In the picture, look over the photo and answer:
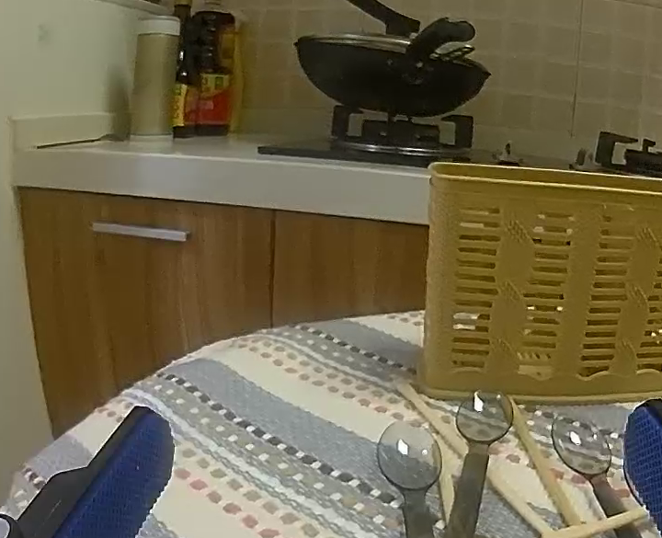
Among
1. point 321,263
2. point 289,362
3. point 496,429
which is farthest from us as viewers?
point 321,263

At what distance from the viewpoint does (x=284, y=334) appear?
45.2 centimetres

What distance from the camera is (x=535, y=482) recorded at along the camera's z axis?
27.4 cm

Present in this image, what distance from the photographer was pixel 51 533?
0.070 metres

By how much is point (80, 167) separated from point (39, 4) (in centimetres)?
26.7

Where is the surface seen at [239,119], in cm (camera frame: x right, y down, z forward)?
(-20.8, -33.0, 122.0)

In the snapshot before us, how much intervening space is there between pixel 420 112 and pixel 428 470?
0.645m

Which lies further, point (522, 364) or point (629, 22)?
point (629, 22)

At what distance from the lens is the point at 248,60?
1187 millimetres

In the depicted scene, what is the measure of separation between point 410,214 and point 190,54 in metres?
0.617

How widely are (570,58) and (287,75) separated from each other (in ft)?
1.969

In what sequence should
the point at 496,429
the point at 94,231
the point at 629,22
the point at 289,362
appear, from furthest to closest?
1. the point at 629,22
2. the point at 94,231
3. the point at 289,362
4. the point at 496,429

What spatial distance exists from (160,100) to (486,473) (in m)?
0.776

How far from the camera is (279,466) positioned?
295 millimetres

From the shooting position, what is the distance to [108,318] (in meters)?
0.744

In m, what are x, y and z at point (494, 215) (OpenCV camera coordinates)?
(0.096, -0.031, 0.323)

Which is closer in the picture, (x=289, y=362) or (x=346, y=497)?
(x=346, y=497)

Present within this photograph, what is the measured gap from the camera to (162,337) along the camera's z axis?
0.729 meters

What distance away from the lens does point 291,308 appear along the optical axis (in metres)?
0.670

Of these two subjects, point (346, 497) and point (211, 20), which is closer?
point (346, 497)

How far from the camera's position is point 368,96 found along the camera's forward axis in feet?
2.649

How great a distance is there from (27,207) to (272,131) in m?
0.614

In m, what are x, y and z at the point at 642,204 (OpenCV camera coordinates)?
(0.189, -0.039, 0.307)
